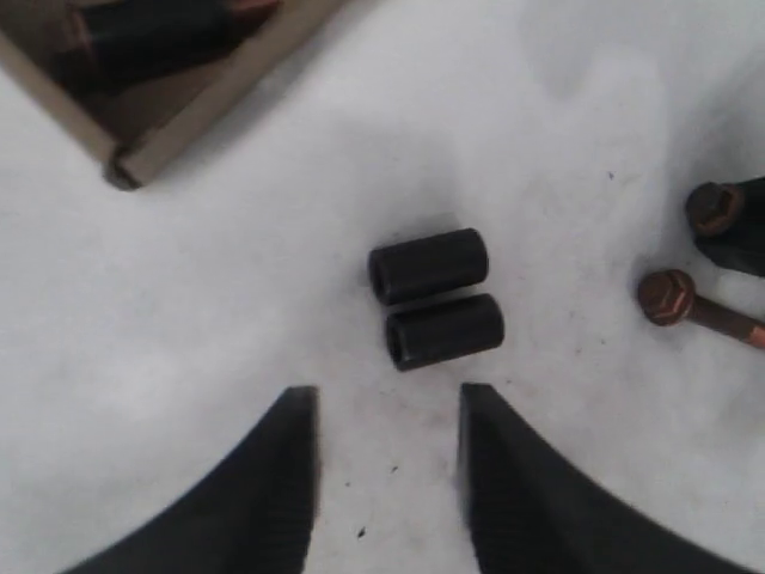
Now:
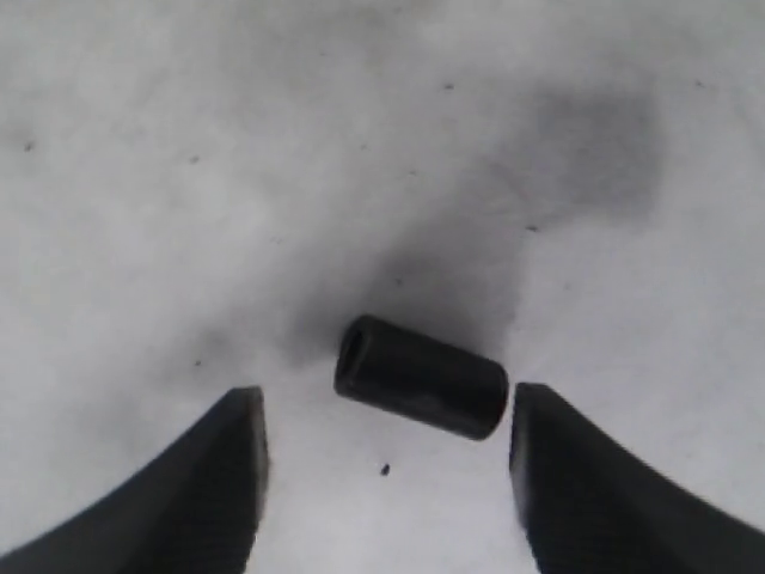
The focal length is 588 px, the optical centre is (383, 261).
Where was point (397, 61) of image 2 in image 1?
out of view
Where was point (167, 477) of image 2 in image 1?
on the gripper
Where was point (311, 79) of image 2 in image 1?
out of view
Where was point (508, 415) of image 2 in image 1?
on the gripper
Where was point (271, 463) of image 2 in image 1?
on the gripper
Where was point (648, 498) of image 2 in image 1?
on the gripper
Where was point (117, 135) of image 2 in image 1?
out of view
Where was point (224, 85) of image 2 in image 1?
out of view
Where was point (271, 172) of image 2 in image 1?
out of view
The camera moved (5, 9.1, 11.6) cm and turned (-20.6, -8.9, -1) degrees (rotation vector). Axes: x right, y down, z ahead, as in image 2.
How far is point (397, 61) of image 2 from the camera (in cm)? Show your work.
In image 1: out of view, so can't triangulate
Depth by eye ≈ 11.5 cm
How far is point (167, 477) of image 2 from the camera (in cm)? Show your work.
In image 1: it moves with the camera, so can't triangulate
Depth by eye ≈ 8.2 cm
